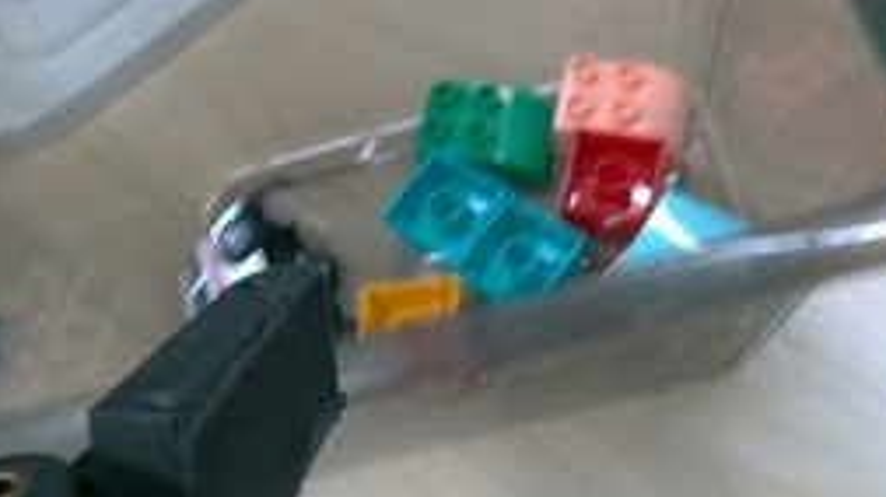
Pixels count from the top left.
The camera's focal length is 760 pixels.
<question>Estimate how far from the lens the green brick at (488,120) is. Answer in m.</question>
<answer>The depth is 0.272 m.</answer>
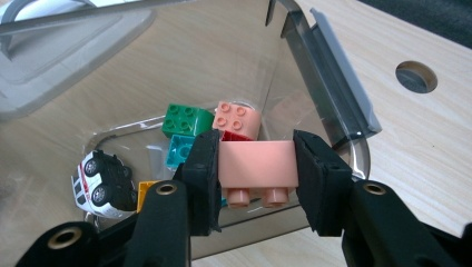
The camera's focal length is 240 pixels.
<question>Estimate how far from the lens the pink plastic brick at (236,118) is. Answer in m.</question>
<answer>The depth is 0.245 m.</answer>
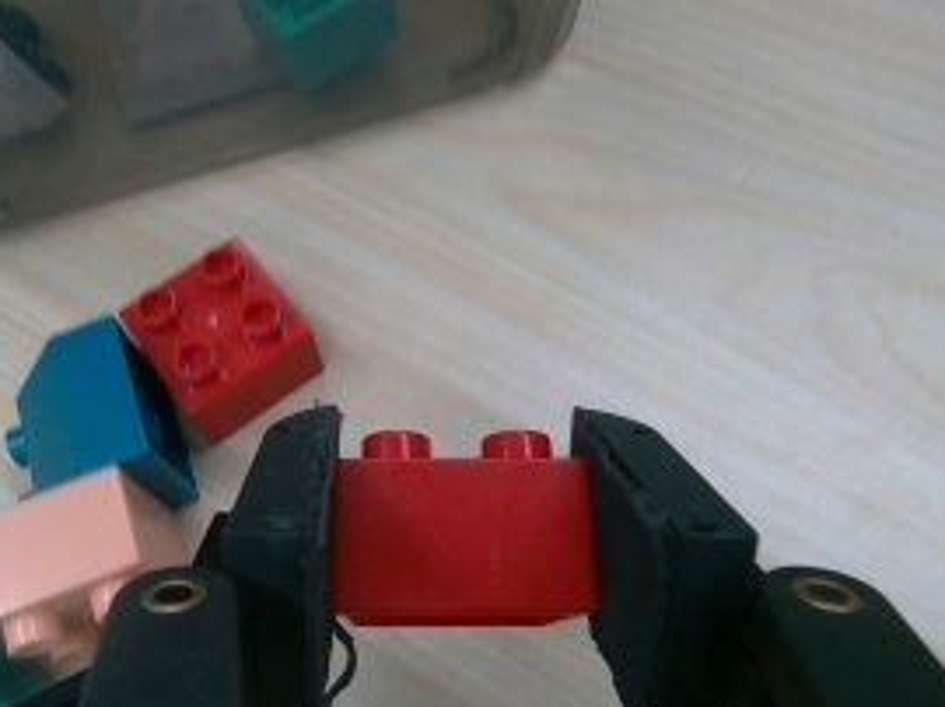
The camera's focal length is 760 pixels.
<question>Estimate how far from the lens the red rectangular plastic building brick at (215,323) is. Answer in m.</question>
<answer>The depth is 0.162 m.</answer>
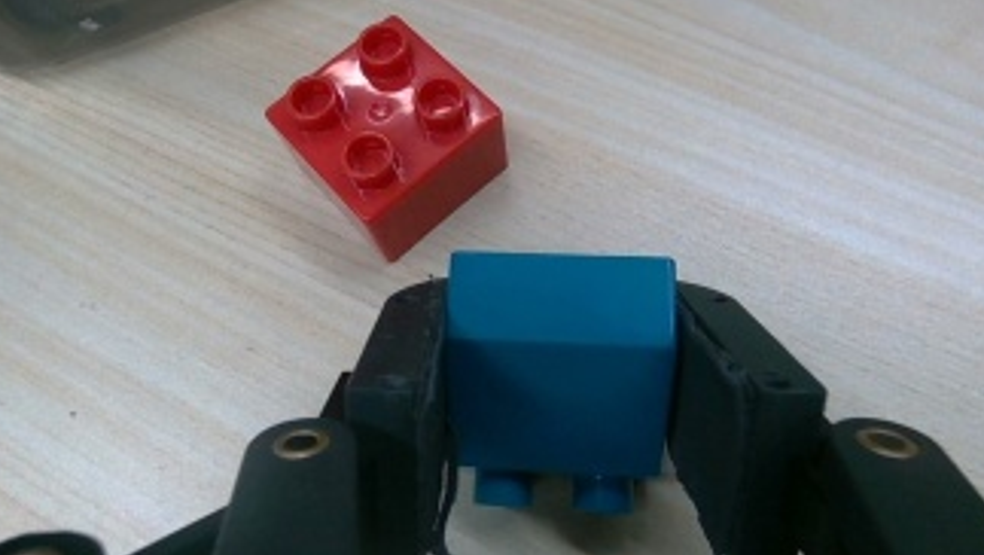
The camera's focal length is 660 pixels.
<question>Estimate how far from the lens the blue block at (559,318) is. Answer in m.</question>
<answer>The depth is 0.085 m.</answer>
